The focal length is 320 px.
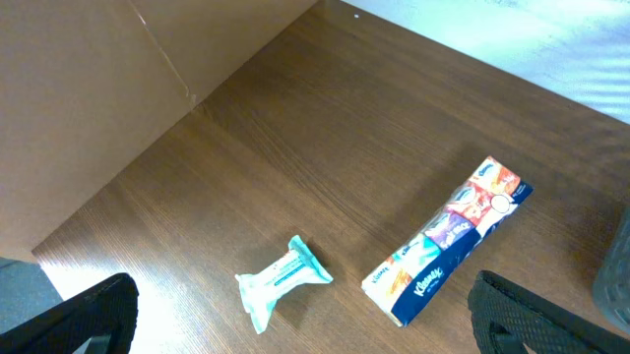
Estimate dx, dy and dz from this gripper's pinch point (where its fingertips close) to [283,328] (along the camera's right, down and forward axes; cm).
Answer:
(-4.4, 17.9, 35.3)

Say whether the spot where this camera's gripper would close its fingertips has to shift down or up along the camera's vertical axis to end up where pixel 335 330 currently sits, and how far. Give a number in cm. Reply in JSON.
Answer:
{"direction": "down", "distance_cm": 17.8}

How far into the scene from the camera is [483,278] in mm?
92

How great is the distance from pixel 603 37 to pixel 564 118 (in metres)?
0.130

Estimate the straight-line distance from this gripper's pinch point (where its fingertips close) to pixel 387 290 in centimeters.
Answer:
34.0

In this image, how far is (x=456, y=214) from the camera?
17.01 inches

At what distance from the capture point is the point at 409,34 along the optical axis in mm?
678

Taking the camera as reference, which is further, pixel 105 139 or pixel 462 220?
pixel 105 139

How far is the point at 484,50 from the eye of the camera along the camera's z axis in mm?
604

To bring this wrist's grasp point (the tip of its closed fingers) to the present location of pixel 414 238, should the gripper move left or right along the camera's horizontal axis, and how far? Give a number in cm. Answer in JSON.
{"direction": "right", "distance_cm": 13.4}

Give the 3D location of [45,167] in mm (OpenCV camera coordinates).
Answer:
(-422, -16, 494)

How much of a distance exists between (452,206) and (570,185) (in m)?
0.216

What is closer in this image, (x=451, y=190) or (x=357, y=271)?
(x=357, y=271)

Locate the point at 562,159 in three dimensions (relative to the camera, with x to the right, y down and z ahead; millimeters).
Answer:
(399, -29, 511)

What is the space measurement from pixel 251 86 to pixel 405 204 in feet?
1.287

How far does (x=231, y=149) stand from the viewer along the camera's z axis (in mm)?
597

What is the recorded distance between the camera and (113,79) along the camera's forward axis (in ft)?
1.644

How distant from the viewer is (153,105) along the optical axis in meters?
0.581

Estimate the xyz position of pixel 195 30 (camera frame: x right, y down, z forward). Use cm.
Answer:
(-21.4, -26.1, 56.4)

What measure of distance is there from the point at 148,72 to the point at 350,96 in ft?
1.189

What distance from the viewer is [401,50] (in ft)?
2.165

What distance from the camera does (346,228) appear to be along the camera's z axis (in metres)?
0.503

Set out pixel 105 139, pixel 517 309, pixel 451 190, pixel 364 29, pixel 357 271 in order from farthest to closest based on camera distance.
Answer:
pixel 364 29 → pixel 105 139 → pixel 451 190 → pixel 357 271 → pixel 517 309

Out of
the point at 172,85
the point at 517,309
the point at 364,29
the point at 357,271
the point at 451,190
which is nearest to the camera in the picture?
the point at 517,309

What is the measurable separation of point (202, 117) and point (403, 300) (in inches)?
19.64

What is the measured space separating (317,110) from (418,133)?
19.2cm

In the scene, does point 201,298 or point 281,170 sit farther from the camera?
point 281,170
